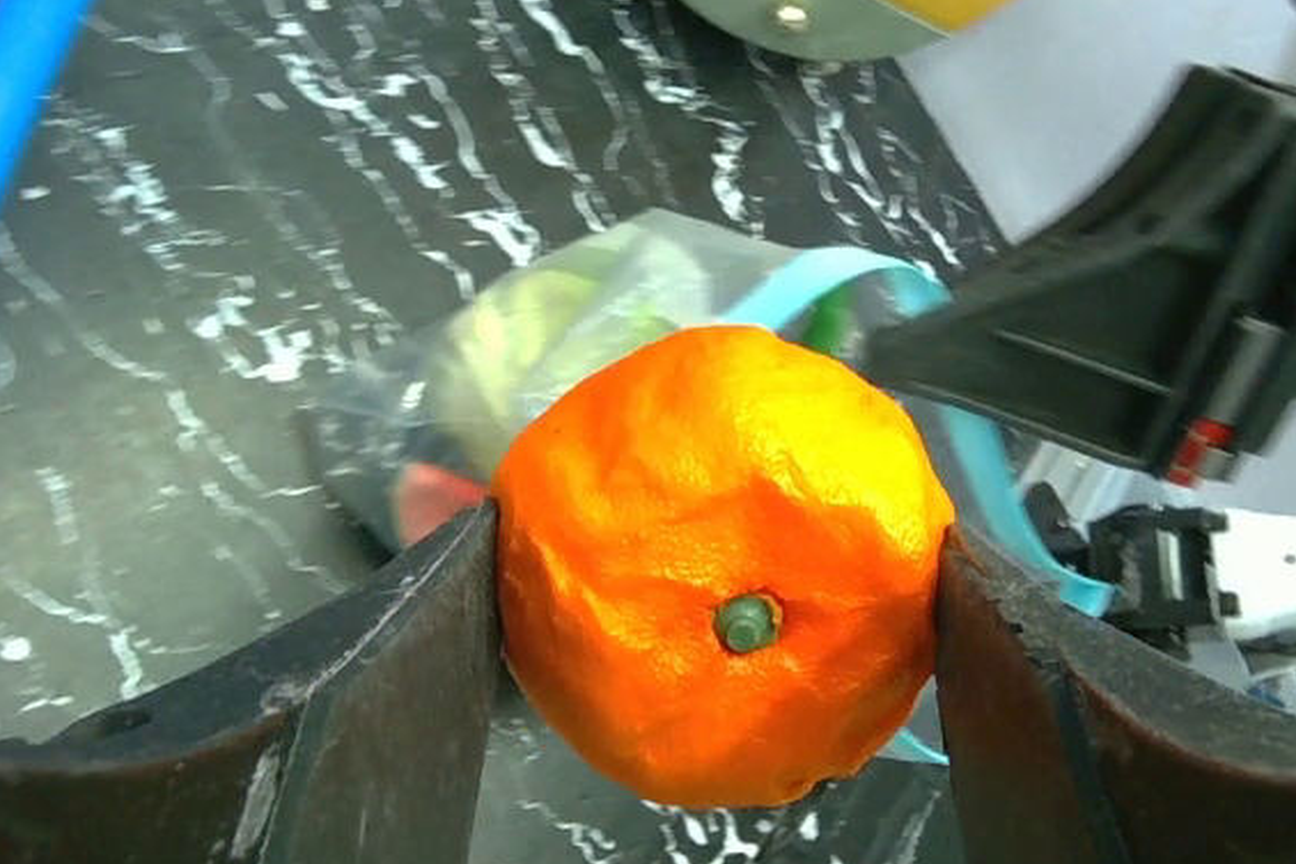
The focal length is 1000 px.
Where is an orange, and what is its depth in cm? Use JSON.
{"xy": [723, 505], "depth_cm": 12.5}
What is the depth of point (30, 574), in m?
0.327
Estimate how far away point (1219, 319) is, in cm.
24.7
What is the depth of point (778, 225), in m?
0.614
